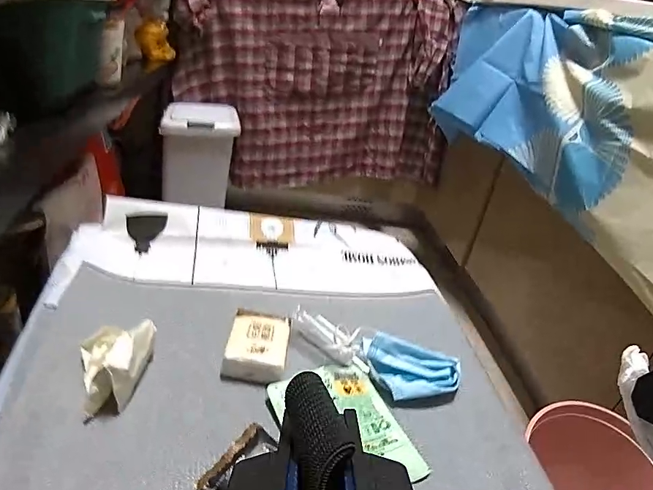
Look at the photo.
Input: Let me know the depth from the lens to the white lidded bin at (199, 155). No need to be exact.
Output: About 100 centimetres.
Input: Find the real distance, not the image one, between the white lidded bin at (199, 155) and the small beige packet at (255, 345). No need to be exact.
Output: About 77 centimetres.
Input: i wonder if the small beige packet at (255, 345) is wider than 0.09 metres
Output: No.
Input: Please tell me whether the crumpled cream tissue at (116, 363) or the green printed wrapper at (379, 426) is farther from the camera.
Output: The green printed wrapper.
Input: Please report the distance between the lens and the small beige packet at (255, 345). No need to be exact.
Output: About 39 centimetres.
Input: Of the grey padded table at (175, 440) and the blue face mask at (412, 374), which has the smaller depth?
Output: The grey padded table.
